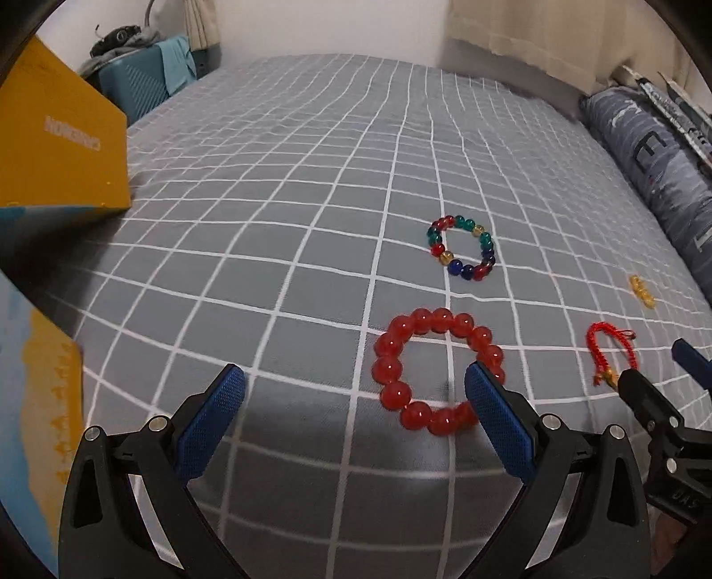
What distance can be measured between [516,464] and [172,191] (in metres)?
0.343

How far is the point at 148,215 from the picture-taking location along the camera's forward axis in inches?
8.13

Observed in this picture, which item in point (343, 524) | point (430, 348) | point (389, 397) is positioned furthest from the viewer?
point (430, 348)

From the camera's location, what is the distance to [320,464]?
0.332 ft

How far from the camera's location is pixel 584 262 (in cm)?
20.5

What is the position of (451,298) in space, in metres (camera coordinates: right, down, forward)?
(0.062, 0.004, 0.167)

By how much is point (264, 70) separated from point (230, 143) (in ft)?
1.877

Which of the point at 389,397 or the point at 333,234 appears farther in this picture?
the point at 333,234

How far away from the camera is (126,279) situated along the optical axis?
0.153 meters

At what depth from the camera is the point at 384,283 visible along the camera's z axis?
0.168 metres

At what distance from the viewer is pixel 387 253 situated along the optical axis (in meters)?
0.185

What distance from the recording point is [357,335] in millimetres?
144

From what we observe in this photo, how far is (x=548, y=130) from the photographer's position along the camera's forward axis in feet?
1.710

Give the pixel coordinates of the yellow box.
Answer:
[58, 134]

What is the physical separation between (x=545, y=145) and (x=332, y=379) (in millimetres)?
697

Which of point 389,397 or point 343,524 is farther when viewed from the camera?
point 389,397

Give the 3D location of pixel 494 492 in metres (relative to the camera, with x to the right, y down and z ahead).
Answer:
(0.067, 0.095, 0.091)

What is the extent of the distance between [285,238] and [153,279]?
0.338ft
